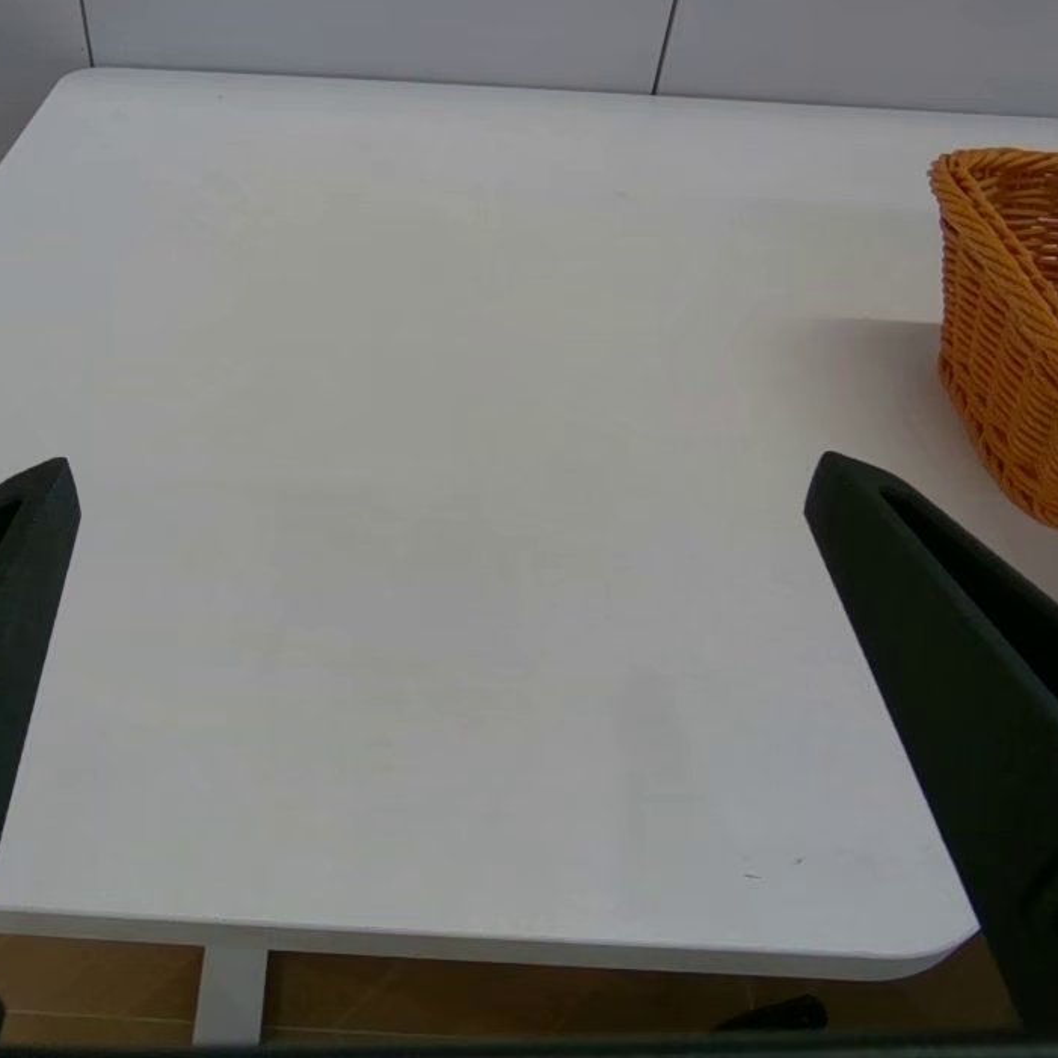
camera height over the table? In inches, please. 10.6 inches
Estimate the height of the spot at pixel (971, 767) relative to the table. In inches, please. 7.6 inches
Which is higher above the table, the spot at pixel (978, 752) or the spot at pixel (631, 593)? the spot at pixel (978, 752)
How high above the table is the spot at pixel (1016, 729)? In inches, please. 7.9 inches
